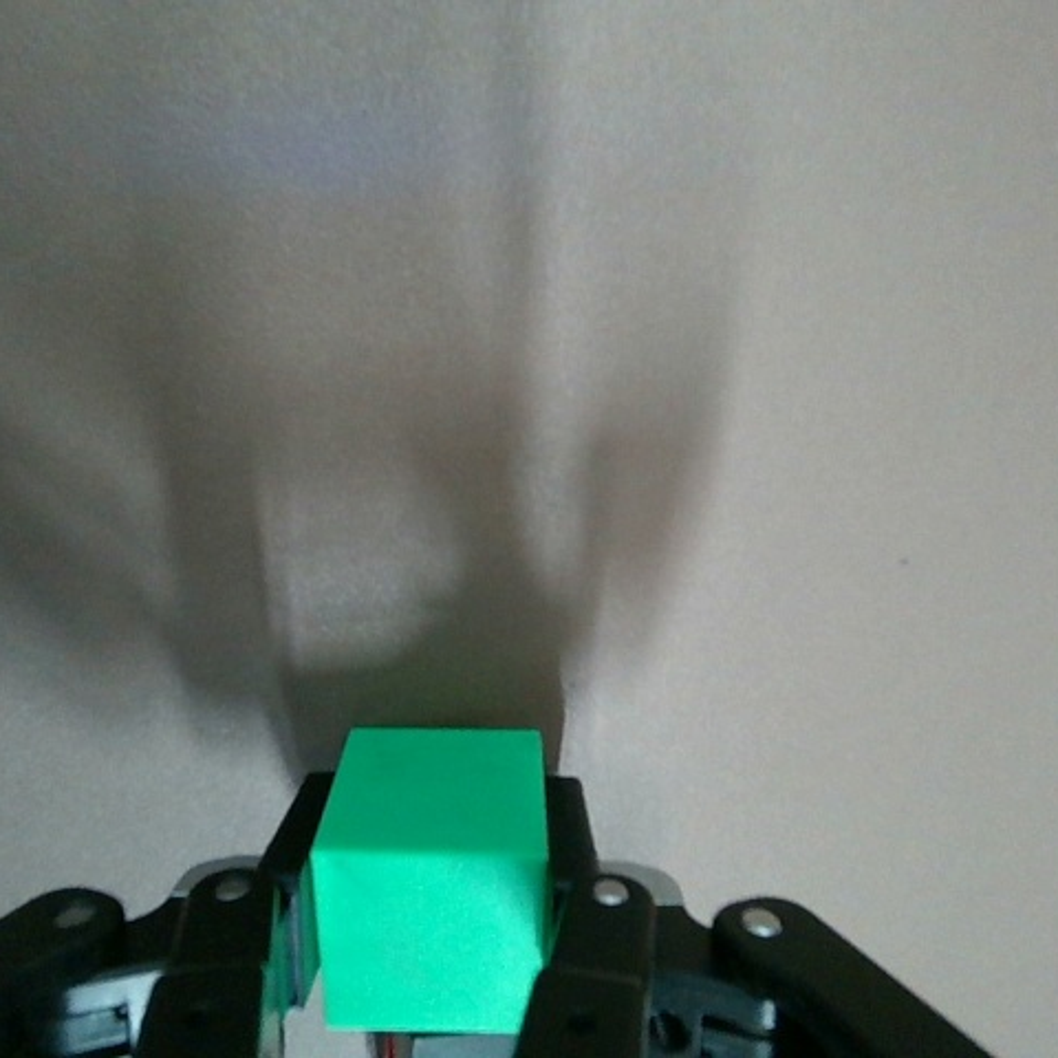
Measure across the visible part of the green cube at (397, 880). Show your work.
True size ≈ 3.5 cm
Opposite edges: (311, 880), (547, 880)
Size in the image = 547 - 311 = 236 px
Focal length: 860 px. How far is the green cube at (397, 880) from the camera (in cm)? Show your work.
Distance from the camera = focal length * true size / size in the image = 860 * 3.5 / 236 = 12.8 cm
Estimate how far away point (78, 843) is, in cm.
16.2
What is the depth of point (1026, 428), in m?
0.149
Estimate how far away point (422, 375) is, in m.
0.135
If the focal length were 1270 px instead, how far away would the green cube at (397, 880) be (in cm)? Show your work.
Distance from the camera = focal length * true size / size in the image = 1270 * 3.5 / 236 = 18.8 cm
